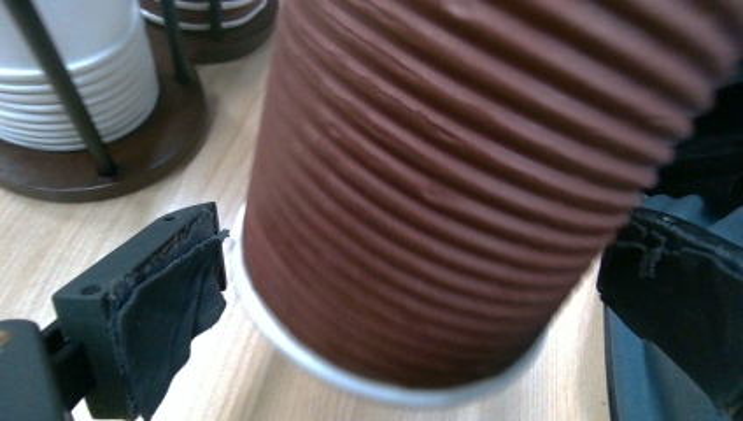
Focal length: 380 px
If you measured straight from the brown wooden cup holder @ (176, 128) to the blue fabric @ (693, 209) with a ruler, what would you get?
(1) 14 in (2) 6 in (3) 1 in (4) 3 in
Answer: 1
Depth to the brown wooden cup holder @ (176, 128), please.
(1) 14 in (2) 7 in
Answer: 2
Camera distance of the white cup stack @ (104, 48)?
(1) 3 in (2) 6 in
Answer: 2
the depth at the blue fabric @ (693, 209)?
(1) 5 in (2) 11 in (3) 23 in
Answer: 2
